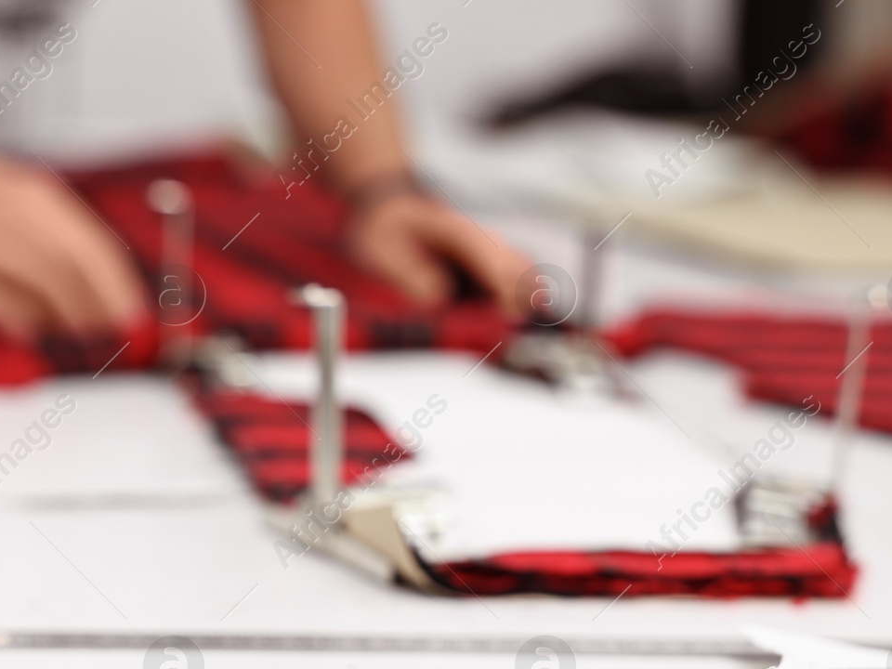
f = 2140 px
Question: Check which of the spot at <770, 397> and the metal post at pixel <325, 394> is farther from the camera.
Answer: spot at <770, 397>

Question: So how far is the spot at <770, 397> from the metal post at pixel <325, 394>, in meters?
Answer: 0.319

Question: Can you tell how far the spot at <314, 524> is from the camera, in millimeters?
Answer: 881

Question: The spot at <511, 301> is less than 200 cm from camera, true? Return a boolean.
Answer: True

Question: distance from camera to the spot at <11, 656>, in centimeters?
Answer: 75.0

